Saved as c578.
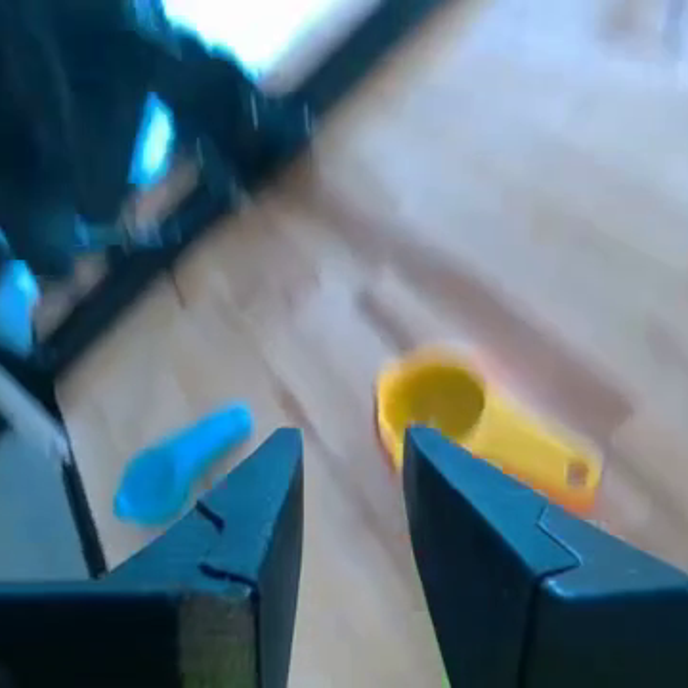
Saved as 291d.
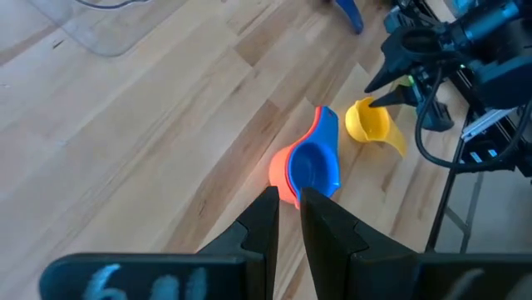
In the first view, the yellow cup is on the right.
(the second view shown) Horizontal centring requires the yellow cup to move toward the left.
